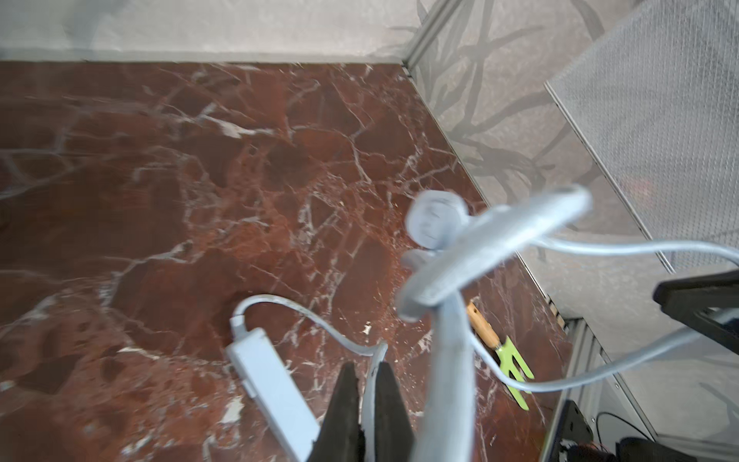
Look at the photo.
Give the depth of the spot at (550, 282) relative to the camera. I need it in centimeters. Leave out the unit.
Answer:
64.1
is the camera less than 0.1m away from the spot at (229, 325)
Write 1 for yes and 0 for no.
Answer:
0
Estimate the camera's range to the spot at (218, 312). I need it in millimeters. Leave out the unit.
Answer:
255
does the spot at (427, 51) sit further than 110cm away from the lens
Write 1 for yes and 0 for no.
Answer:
0
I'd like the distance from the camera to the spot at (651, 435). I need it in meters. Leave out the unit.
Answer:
0.584
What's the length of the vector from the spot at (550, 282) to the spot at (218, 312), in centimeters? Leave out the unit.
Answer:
71.5
